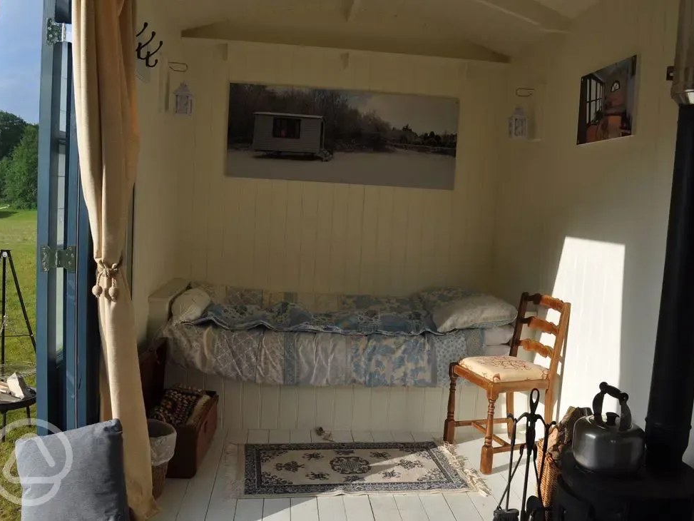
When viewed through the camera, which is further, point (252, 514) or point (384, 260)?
point (384, 260)

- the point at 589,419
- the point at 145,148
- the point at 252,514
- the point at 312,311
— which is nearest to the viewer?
the point at 589,419

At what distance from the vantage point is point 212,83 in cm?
472

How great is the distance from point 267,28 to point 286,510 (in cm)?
332

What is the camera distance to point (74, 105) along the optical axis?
259 centimetres

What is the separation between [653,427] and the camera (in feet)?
7.68

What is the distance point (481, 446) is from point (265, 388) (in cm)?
131

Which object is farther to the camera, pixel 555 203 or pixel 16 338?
pixel 555 203

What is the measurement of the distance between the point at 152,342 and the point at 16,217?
1.48 m

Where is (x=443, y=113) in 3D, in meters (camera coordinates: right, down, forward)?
(0.72, -1.09, 4.89)

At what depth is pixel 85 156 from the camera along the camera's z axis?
2442mm

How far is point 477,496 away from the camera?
3.19 m

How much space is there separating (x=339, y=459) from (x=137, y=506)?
1.17m

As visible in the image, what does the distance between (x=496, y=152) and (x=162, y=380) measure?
9.53 feet

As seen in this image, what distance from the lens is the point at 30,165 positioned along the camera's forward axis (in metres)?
2.46

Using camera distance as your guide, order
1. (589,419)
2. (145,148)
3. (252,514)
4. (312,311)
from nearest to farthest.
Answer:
(589,419) < (252,514) < (145,148) < (312,311)

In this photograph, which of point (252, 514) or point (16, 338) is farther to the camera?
point (252, 514)

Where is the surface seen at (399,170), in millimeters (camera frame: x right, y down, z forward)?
(386, -664, 4867)

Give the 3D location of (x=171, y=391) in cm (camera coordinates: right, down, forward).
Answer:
(-95, 71, 356)

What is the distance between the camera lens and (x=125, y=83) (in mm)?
2650

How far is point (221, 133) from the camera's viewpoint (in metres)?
4.77

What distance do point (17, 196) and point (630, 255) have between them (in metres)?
2.58

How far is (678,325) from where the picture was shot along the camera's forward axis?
88.6 inches
